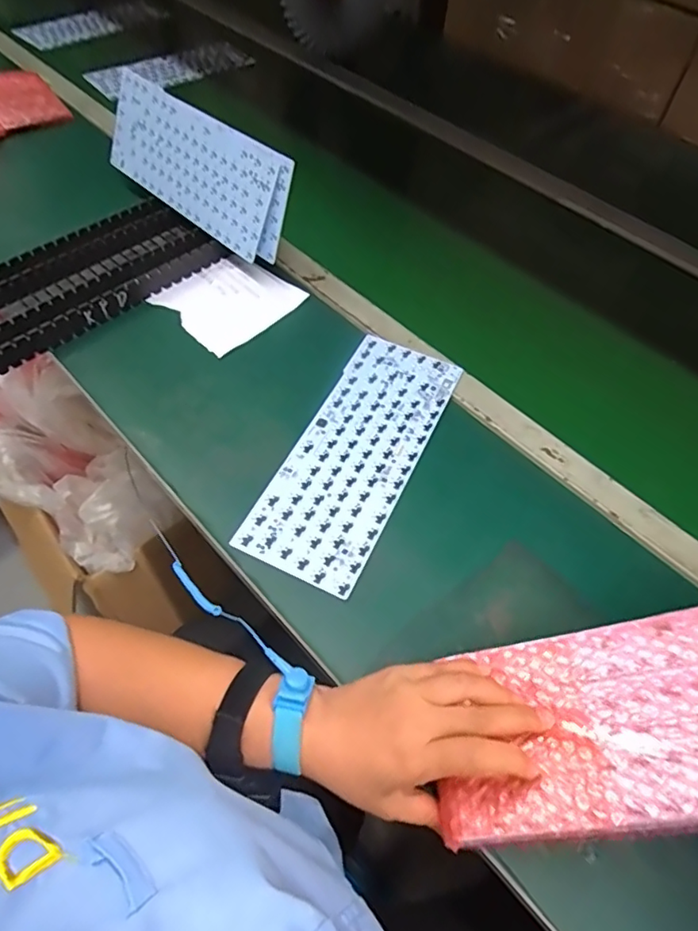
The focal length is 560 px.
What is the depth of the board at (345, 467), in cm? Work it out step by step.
Endpoints: (402, 345), (285, 573)
Physical size ≈ 26.4 cm
Size in the image = √((402 − 285)² + (573 − 345)²) = 256 px
Distance from the camera = focal length × physical size ÷ size in the image = 560 × 26.4 ÷ 256 = 57.8 cm
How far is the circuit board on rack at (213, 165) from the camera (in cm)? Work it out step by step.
Endpoints: (114, 122), (284, 217)
Physical size ≈ 25.0 cm
Size in the image = √((284 − 114)² + (217 − 122)²) = 195 px
Distance from the camera = focal length × physical size ÷ size in the image = 560 × 25.0 ÷ 195 = 71.8 cm
